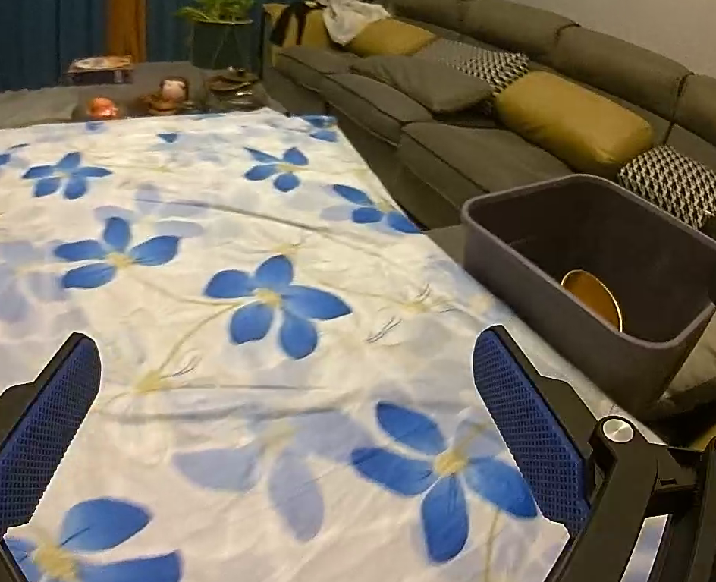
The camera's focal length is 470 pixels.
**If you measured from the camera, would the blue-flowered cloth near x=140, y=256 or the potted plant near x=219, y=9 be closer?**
The nearer one is the blue-flowered cloth.

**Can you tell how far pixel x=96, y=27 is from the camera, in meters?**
Pixel x=96, y=27 sits about 2.334 meters away.

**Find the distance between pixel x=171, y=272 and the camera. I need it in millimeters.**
It's roughly 323 millimeters from the lens.

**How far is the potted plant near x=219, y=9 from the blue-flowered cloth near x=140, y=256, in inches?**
approx 48.1 inches

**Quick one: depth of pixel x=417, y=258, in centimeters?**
40.3 centimeters or so.

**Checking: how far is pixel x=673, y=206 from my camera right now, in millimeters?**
I'd estimate 1184 millimeters.

